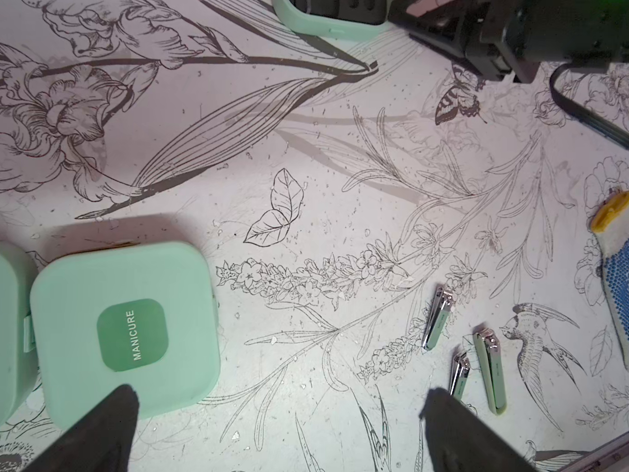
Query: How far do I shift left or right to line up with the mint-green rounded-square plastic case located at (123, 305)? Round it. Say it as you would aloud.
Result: Left: four inches
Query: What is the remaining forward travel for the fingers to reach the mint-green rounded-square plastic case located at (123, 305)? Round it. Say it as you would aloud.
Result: Four inches
